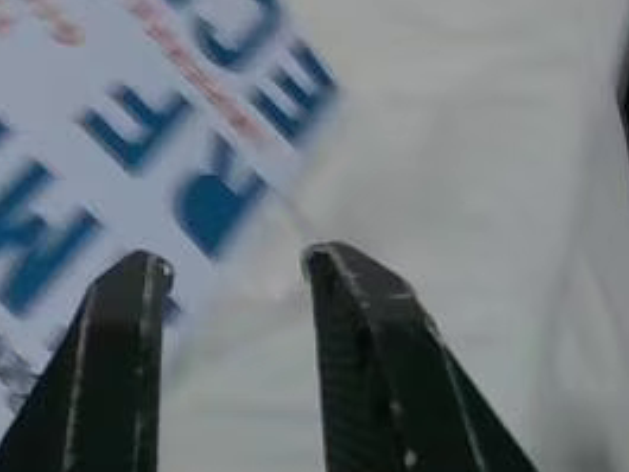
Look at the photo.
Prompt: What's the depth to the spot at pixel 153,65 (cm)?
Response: 26.0

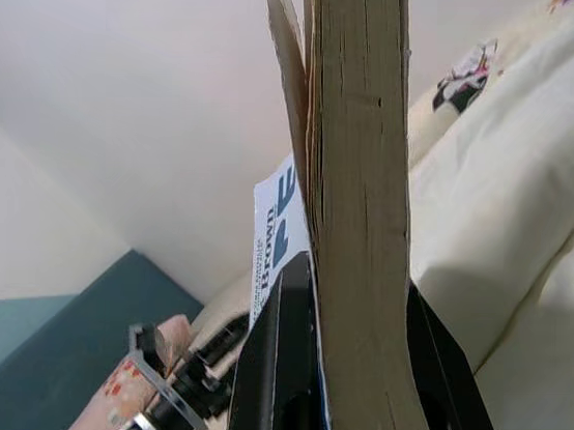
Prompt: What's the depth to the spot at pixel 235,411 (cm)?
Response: 6.4

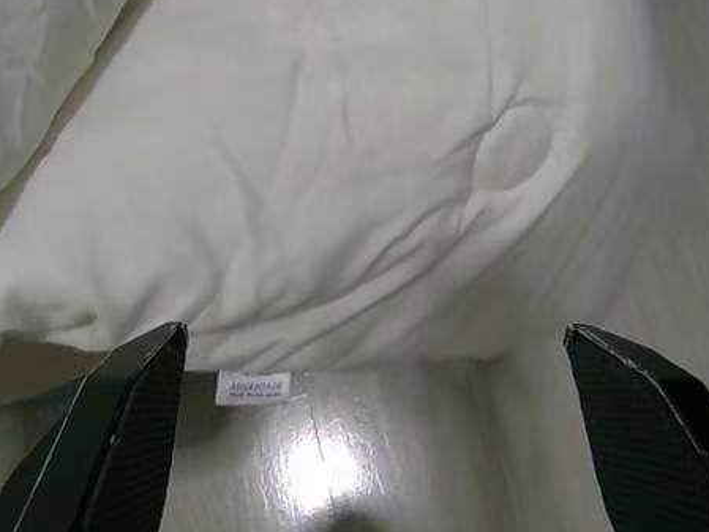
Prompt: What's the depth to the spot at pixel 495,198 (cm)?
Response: 24.3

